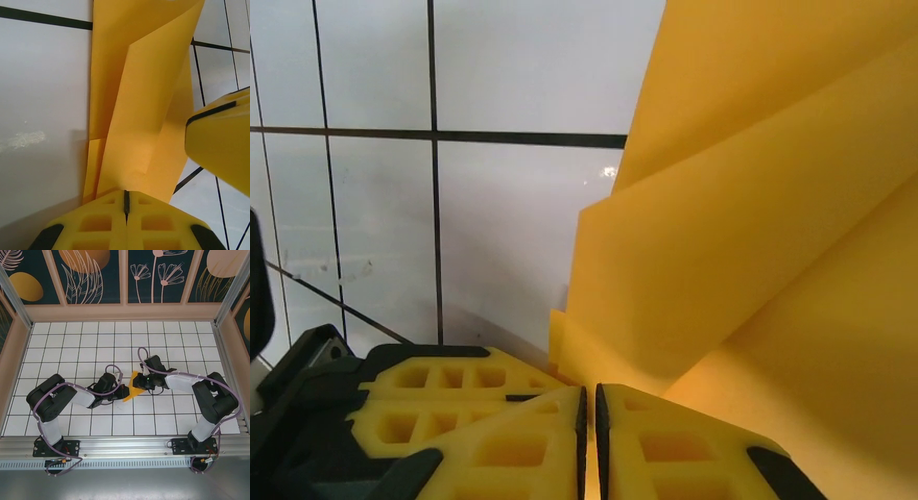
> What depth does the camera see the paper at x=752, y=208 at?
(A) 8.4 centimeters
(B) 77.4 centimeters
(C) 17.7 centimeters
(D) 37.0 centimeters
(A) 8.4 centimeters
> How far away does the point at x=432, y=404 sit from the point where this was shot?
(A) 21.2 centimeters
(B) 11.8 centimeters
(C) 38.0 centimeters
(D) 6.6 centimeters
(B) 11.8 centimeters
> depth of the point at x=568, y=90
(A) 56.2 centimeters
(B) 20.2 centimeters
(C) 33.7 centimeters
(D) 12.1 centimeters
(D) 12.1 centimeters
